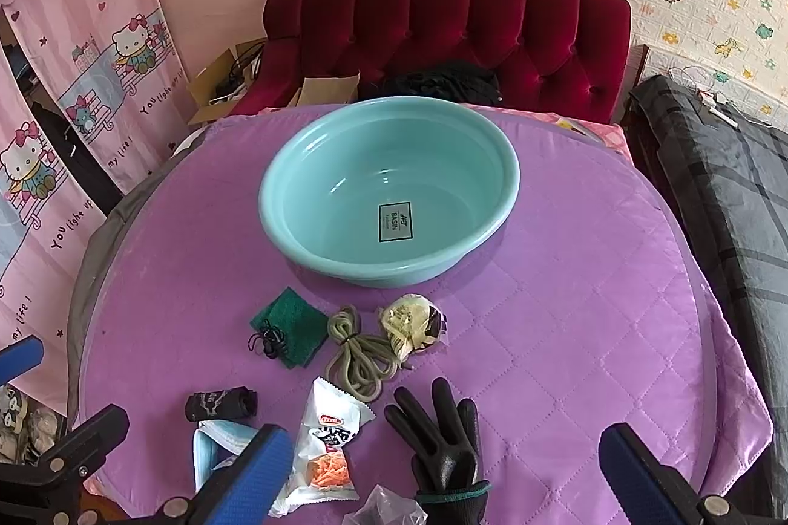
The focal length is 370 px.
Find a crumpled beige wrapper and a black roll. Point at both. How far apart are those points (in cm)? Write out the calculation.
Crumpled beige wrapper: at (410, 323), depth: about 33.5 cm
Black roll: at (219, 404), depth: about 30.9 cm
Gap across the image: about 20.6 cm
Depth gap = 33.5 - 30.9 = 2.6 cm
Total distance = sqrt(gap across the image^2 + depth gap^2) = sqrt(20.6^2 + 2.6^2) = 20.8 cm
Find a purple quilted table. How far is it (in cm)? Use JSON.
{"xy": [577, 323], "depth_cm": 37.1}
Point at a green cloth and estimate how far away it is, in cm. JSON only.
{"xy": [290, 323], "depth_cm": 36.9}
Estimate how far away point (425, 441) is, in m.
0.30
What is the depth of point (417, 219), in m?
0.43
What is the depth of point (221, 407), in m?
0.31
